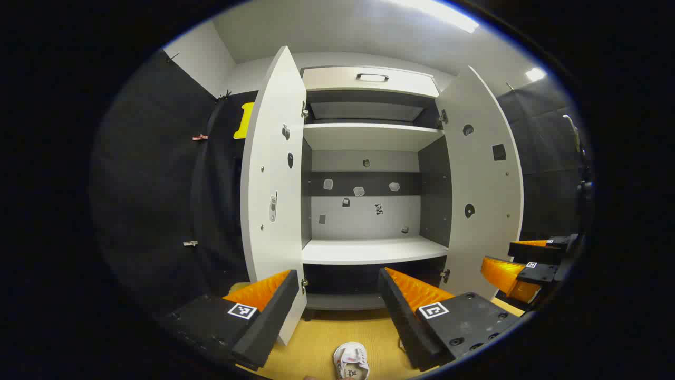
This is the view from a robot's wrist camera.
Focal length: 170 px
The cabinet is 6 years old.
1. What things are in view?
An open white cabinet with shelves and stickers, black curtains, a ceiling light, orange and black gripper parts with printed markers, and a shoe on the floor.
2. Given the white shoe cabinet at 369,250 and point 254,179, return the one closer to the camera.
point 254,179
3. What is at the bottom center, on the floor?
A white shoe
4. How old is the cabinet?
The cabinet is 6 years old.
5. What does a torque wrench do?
It tightens a bolt or nut to a set torque.
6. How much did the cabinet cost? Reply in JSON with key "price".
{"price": "can't tell from the photo"}
